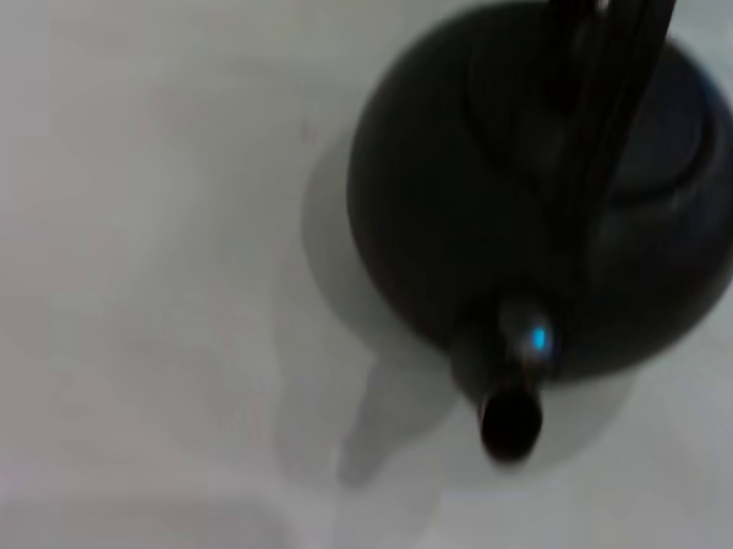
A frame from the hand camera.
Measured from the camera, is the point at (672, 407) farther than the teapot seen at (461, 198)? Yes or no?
yes
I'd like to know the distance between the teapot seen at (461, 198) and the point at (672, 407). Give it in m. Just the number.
0.122
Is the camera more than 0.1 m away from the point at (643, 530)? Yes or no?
yes
